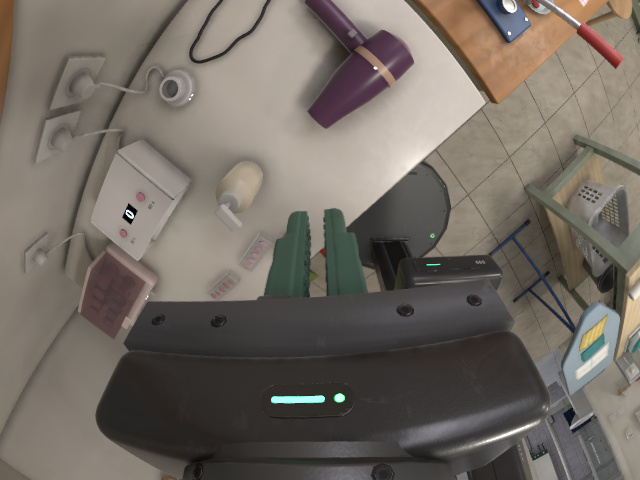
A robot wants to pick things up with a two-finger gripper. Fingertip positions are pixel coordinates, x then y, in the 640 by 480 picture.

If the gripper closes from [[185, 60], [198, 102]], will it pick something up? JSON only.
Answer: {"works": false, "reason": "slips"}

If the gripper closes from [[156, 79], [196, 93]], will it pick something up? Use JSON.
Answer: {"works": true}

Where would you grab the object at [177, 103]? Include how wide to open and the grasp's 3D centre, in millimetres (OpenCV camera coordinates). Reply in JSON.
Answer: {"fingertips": [[163, 106], [183, 64]], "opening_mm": 85, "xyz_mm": [-258, -270, 395]}

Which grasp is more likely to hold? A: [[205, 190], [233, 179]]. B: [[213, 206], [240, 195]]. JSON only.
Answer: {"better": "B", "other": "misses"}

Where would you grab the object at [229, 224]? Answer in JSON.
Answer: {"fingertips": [[219, 192], [247, 225]]}

